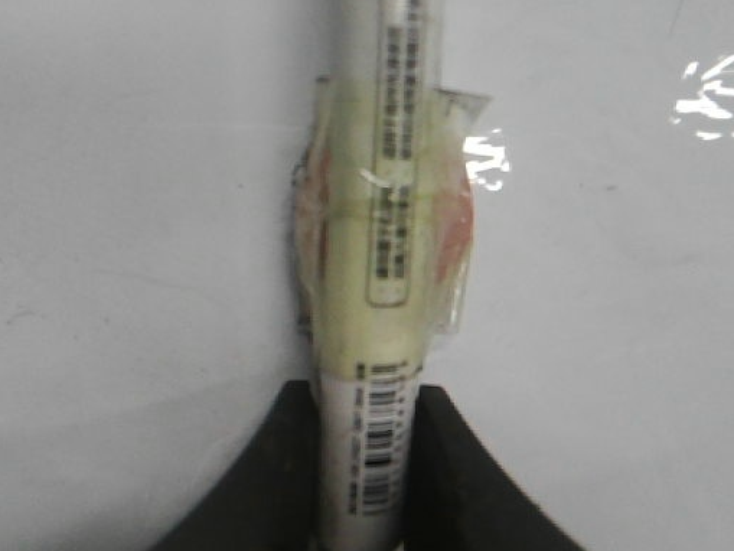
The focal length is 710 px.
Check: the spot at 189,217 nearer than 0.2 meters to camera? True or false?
True.

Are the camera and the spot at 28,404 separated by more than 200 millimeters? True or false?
False.

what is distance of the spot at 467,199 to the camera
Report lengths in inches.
4.6 inches.

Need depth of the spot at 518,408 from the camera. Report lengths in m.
0.133 meters.

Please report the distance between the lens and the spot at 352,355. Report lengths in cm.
9.5 centimeters.

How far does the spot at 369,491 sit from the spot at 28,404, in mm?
59 millimeters.

